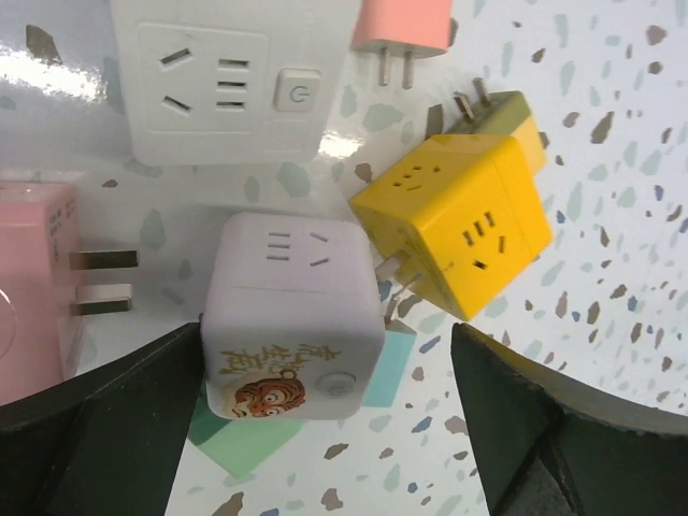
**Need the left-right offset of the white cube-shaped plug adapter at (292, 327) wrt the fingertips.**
The lateral move that lines the hand up with the white cube-shaped plug adapter at (292, 327) is 0.3 inches to the left.

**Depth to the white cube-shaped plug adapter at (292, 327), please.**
From the viewpoint of this photo, the white cube-shaped plug adapter at (292, 327) is 4.5 inches away.

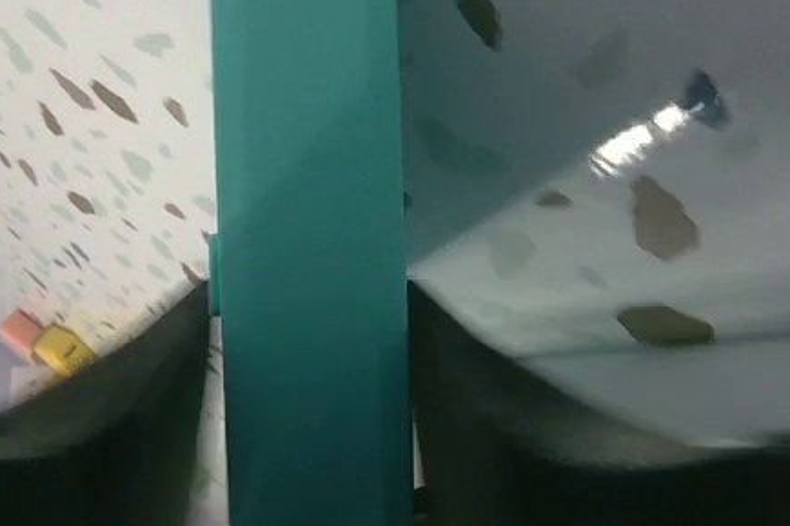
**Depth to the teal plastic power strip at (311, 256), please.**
From the viewpoint of this photo, the teal plastic power strip at (311, 256) is 4.6 inches away.

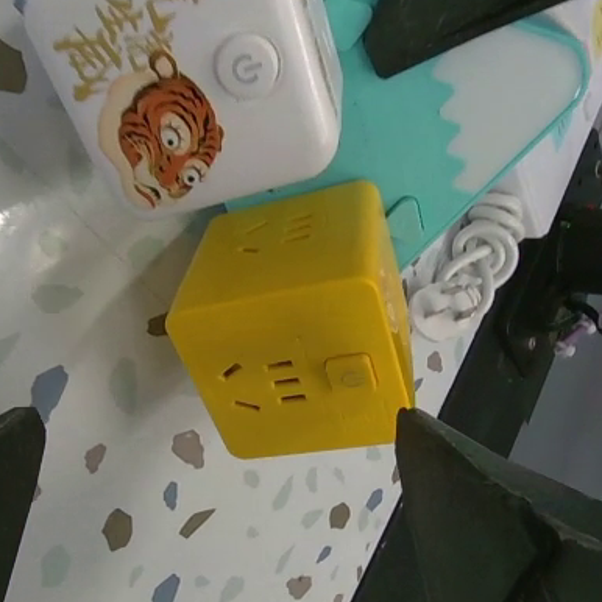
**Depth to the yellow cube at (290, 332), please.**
From the viewpoint of this photo, the yellow cube at (290, 332) is 6.2 inches away.

